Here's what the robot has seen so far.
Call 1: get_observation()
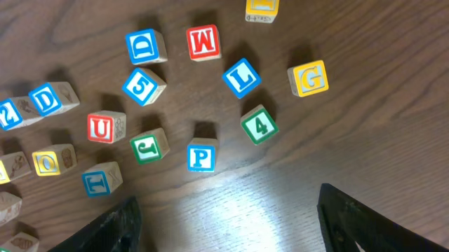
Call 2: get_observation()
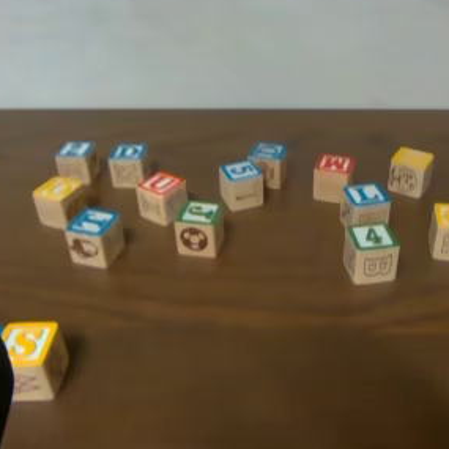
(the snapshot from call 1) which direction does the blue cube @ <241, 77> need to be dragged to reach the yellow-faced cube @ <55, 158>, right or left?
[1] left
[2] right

[1]

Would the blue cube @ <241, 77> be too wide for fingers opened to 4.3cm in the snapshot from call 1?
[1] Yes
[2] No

[2]

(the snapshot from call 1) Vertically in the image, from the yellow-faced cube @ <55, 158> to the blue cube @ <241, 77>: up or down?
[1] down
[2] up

[2]

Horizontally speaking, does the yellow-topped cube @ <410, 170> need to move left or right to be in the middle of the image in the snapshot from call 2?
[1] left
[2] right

[1]

